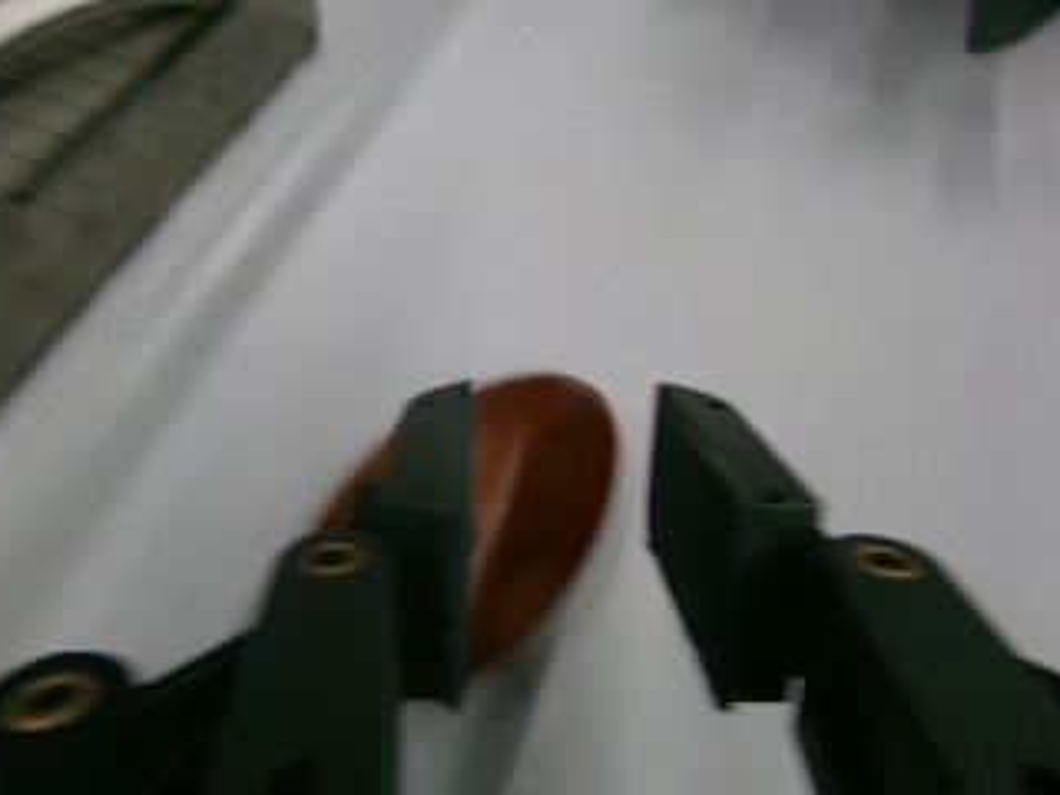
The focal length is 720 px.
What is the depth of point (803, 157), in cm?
20.2
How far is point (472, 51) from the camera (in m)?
0.210
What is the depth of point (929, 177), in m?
0.203
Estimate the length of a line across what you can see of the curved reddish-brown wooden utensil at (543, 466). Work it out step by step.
True span: about 4.1 cm
Opposite edges: (543, 375), (543, 617)
Apparent span = 617 - 375 = 242 px
